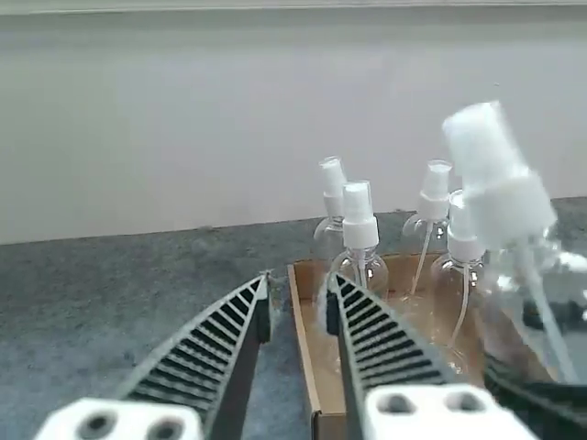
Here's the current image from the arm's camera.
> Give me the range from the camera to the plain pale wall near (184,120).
43.1 centimetres
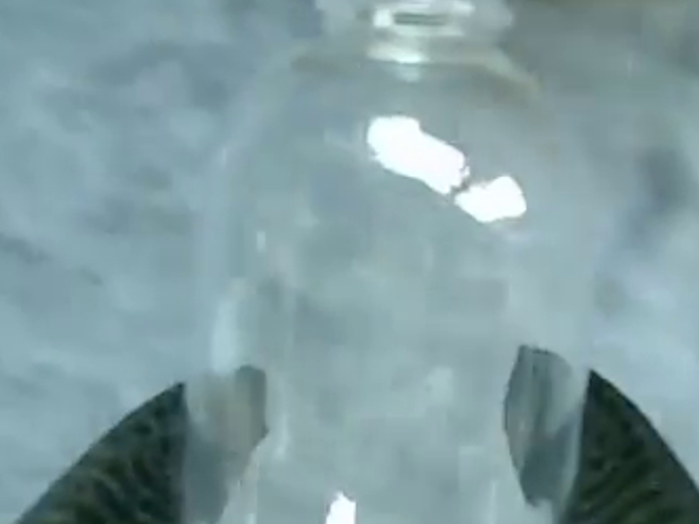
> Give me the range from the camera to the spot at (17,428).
18.5 centimetres
